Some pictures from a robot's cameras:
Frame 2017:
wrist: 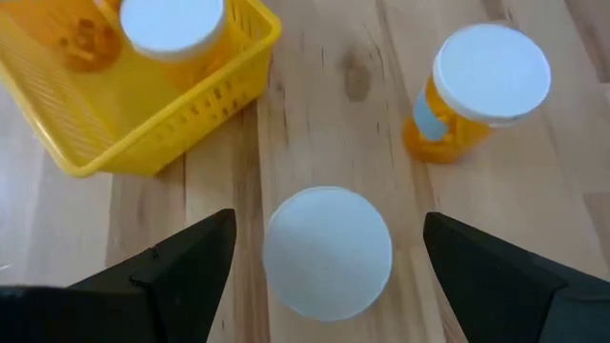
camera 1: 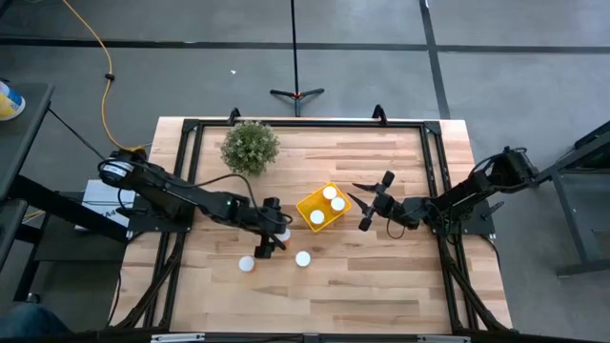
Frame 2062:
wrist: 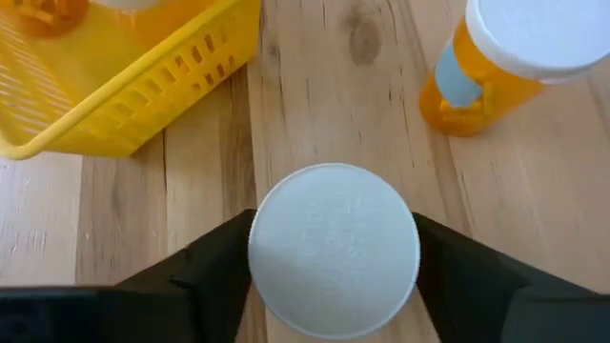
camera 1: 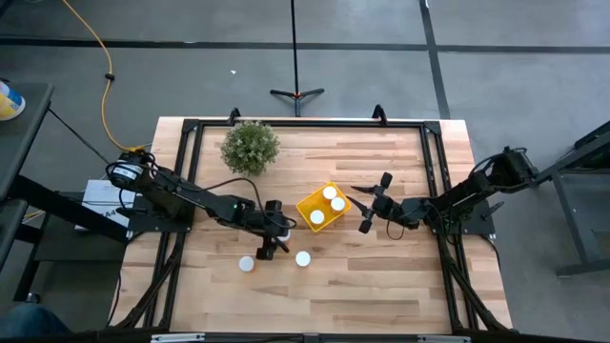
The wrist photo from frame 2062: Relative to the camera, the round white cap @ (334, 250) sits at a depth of 80mm.
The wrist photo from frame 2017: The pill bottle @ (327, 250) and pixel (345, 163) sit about 85mm from each other.
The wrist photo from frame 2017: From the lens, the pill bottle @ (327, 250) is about 106mm away.
